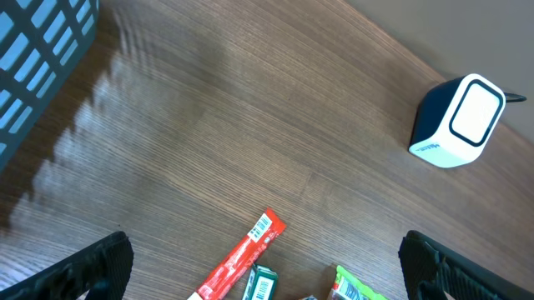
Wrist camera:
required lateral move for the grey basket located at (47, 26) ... Left.
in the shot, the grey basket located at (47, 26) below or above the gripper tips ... Above.
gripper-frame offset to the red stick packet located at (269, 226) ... Right: 0.3 centimetres / down: 15.8 centimetres / forward: 18.8 centimetres.
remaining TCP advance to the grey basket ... 14.8 centimetres.
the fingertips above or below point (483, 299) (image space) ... Above.
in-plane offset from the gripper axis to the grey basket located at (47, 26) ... Left: 16.3 centimetres / up: 6.8 centimetres.
